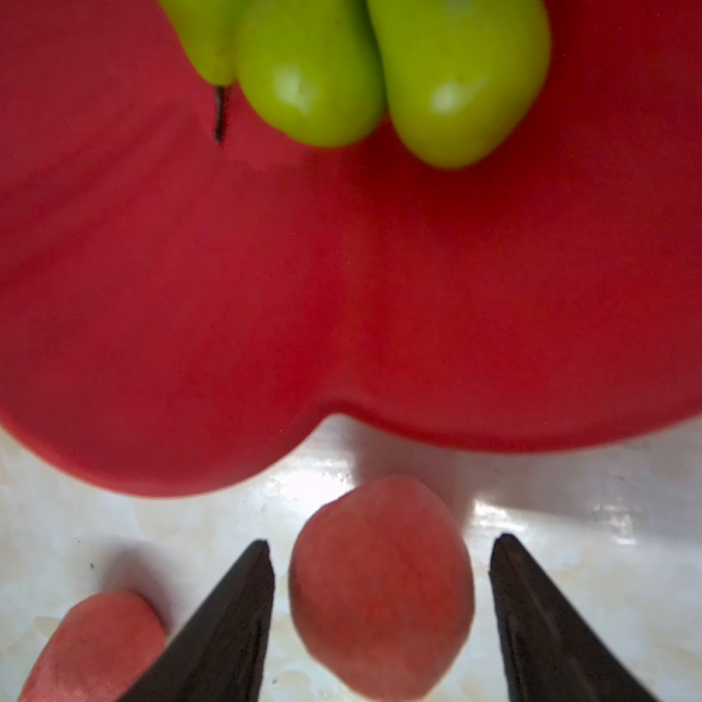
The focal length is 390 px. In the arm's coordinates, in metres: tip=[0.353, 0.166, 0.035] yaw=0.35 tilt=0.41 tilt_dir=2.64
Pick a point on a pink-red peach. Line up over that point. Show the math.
Pink-red peach: pixel (383, 589)
Going straight down, the gripper lands at: (378, 558)
Gap right in the image ≈ 0.005 m
Gap up in the image ≈ 0.004 m
Image right, in the arm's axes = (cos(yaw), sin(yaw)) = (cos(0.35), sin(0.35)) = (0.939, 0.343)
Image up, in the arm's axes = (-sin(yaw), cos(yaw)) = (-0.343, 0.939)
Move = gap right × image right + gap up × image up = 0.005 × (0.939, 0.343) + 0.004 × (-0.343, 0.939) = (0.003, 0.005) m
New position = tip + move = (0.353, 0.166) + (0.003, 0.005) = (0.356, 0.171) m
Distance to move = √(0.003² + 0.005²) = 0.006 m
Lined up already (within 0.02 m)? 0.006 < 0.02, so yes
